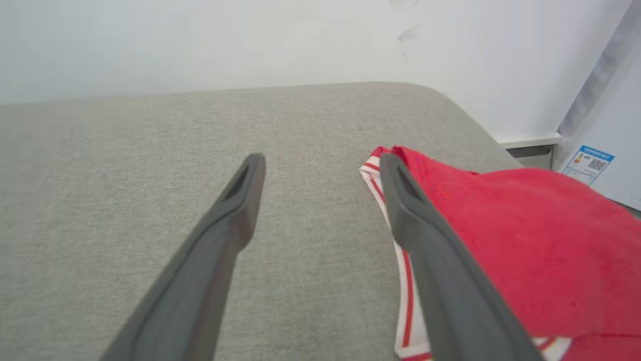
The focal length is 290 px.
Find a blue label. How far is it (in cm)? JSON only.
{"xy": [587, 162], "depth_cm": 80.6}
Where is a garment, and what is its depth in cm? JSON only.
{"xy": [534, 242], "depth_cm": 17.9}
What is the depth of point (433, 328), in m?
0.064
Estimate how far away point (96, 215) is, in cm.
21.5
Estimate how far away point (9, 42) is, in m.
0.465
